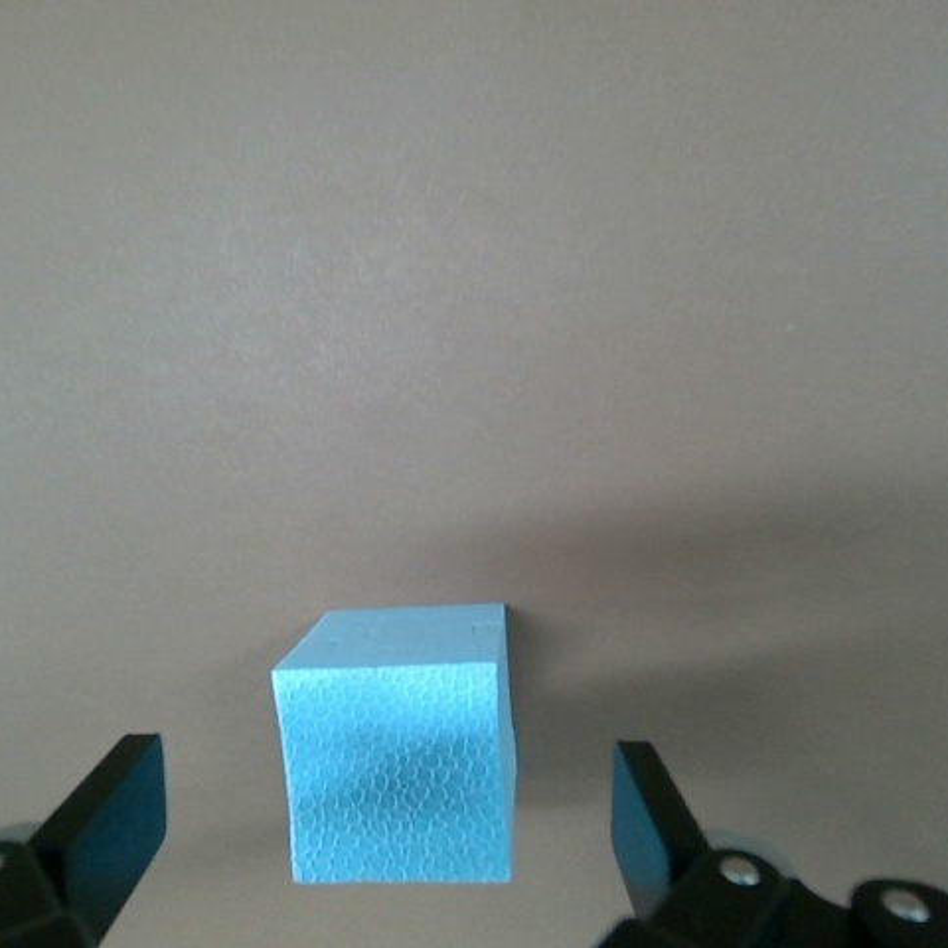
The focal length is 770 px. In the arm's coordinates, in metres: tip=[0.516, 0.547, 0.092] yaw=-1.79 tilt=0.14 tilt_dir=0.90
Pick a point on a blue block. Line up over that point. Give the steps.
Blue block: at (401, 769)
Going straight down, the gripper lands at: (416, 705)
Gap right in the picture ≈ -0.004 m
Gap up in the picture ≈ -0.016 m
Picture right, in the arm's axes = (cos(yaw), sin(yaw)) = (cos(-1.79), sin(-1.79)) = (-0.217, -0.976)
Picture up, in the arm's axes = (-sin(yaw), cos(yaw)) = (0.976, -0.217)
Move = gap right · picture right + gap up · picture up = -0.004 · (-0.217, -0.976) + (-0.016) · (0.976, -0.217) = (-0.015, 0.007) m
New position = tip + move = (0.516, 0.547) + (-0.015, 0.007) = (0.501, 0.554) m
Distance to move = √((-0.015)² + 0.007²) = 0.017 m
Lined up already (within 0.02 m)? 0.017 < 0.02, so yes
